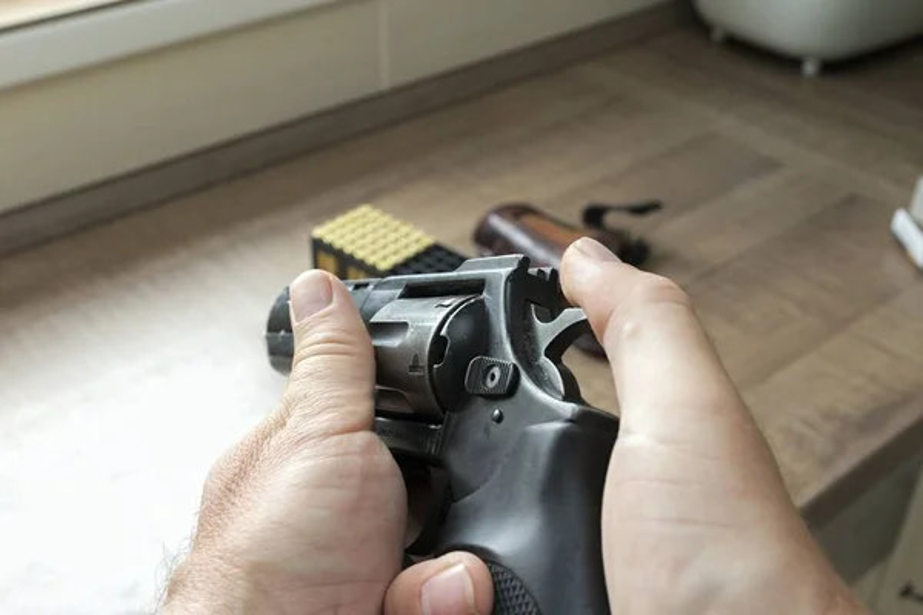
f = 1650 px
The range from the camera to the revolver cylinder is 458 millimetres.
